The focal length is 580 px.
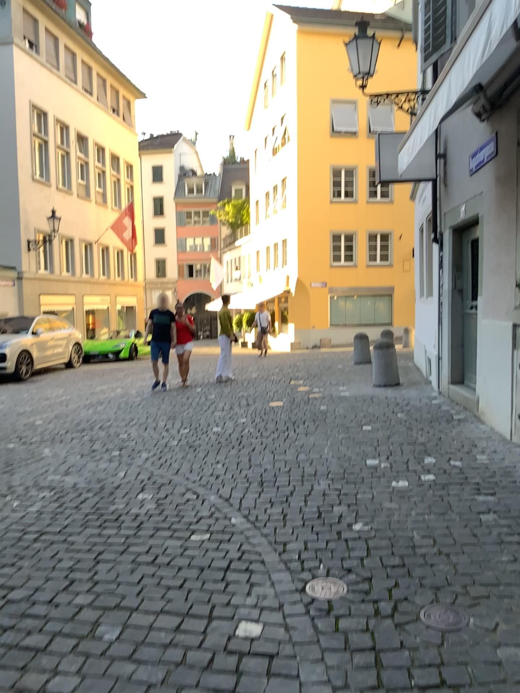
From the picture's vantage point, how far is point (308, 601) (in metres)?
2.45

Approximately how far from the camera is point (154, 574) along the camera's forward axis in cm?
269

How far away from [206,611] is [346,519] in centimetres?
119

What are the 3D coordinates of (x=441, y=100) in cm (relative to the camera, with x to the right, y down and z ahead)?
(118, -154, 373)

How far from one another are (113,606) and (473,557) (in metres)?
1.66

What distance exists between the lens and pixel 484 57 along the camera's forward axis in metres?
2.68

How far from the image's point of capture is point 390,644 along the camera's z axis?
212 cm

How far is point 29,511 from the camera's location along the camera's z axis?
352 centimetres

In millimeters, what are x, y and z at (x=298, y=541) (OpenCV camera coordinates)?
(207, 1074, 3061)

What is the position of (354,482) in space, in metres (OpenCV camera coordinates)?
(0.66, 0.98, 3.96)

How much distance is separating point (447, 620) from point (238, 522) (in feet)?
4.54

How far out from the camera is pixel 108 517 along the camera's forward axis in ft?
11.2

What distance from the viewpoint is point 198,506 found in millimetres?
3607

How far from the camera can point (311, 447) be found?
16.2 feet

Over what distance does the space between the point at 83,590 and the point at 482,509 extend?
220cm

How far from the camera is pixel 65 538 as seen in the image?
3098mm
